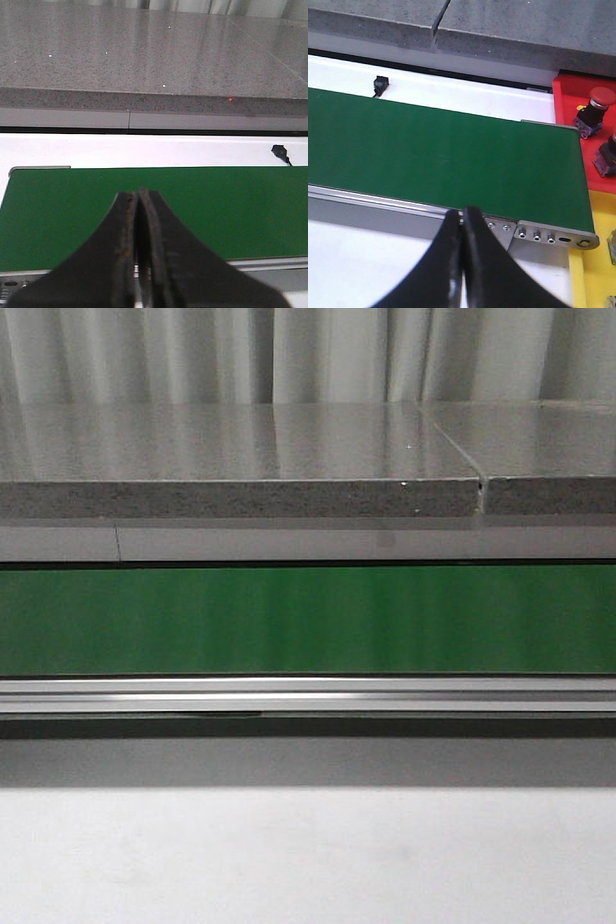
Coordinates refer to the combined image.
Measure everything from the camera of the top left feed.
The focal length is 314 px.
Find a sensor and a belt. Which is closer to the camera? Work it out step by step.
Sensor: pixel (279, 151), depth ~ 61.0 cm
Belt: pixel (122, 211), depth ~ 10.2 cm
Compare the depths: 10.2 < 61.0
Closer to the camera: belt
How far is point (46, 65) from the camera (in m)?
0.638
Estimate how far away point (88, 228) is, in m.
0.353
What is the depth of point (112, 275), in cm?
6.5
